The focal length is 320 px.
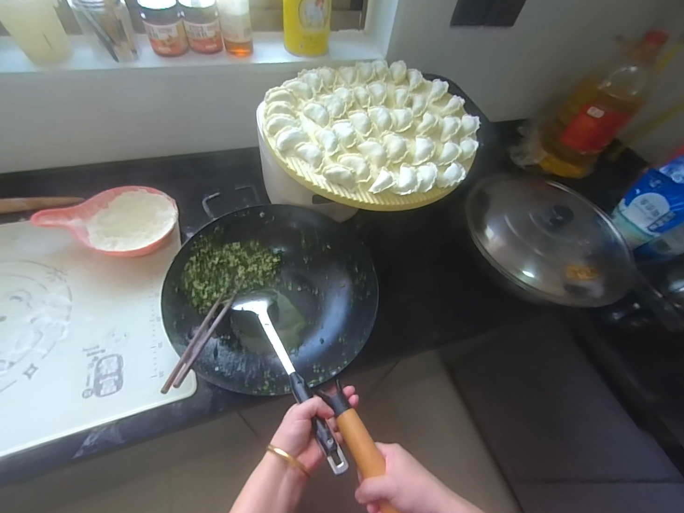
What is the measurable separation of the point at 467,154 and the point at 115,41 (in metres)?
0.675

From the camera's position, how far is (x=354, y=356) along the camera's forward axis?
0.480 m

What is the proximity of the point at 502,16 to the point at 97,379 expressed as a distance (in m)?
1.072

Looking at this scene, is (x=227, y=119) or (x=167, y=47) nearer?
(x=167, y=47)

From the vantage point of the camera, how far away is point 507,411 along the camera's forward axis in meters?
0.977

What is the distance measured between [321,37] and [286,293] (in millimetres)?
538

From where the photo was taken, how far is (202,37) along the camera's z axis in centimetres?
62.6

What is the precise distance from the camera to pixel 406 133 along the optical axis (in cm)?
60.2

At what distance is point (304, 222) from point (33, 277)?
49.0cm

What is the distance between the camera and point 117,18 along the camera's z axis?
57.4cm

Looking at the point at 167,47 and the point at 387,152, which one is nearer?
the point at 387,152

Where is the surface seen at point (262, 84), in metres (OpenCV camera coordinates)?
(-0.215, -0.468, 0.868)

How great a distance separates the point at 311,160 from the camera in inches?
20.53

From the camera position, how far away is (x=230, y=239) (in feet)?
1.974

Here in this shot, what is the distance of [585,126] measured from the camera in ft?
2.666

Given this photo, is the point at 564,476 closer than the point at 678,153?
No

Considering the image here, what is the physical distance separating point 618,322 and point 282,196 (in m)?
0.823

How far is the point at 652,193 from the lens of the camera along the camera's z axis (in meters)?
0.676

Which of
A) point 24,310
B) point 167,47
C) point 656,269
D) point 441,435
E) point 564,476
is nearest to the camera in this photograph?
point 24,310

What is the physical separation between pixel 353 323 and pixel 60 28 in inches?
28.71

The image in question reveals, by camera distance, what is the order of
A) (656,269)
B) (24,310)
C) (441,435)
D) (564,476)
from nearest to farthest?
(24,310), (656,269), (564,476), (441,435)

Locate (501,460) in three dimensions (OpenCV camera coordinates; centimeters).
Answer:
(51.0, 65.2, 102.2)

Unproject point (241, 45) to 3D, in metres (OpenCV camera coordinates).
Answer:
(-0.211, -0.446, 0.675)
